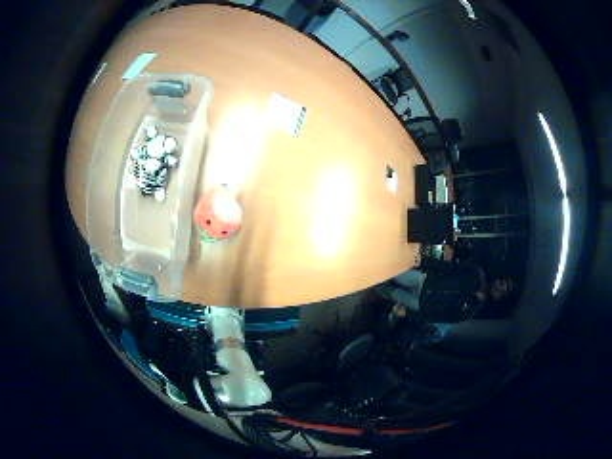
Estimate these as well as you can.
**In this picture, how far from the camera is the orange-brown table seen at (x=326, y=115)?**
Approximately 61.1 centimeters

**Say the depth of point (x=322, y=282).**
Approximately 53.5 centimeters

